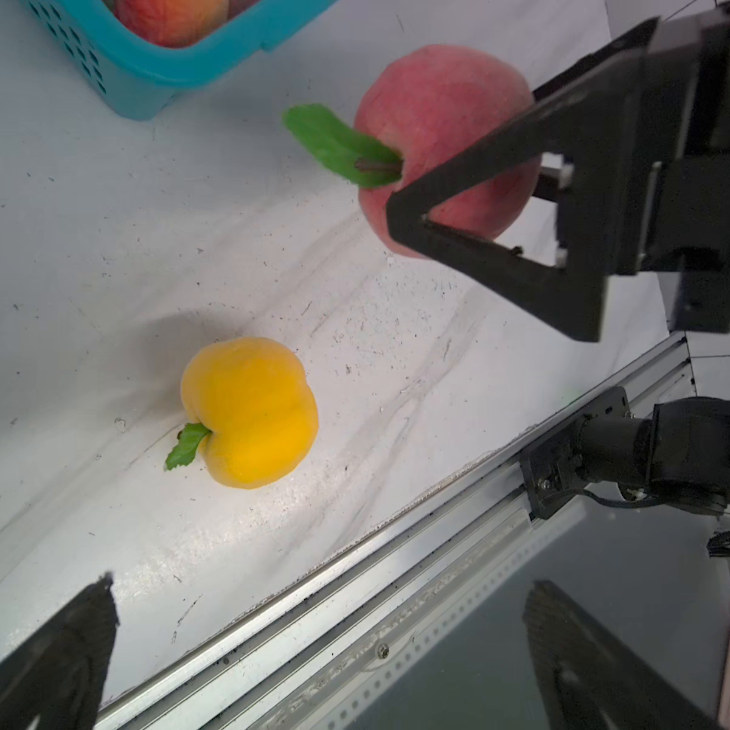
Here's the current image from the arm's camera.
Straight-line range from the fingertips to the teal perforated plastic basket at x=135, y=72: 18 cm.
The gap between the jaw tips and the peach at x=447, y=92 is about 15 cm.
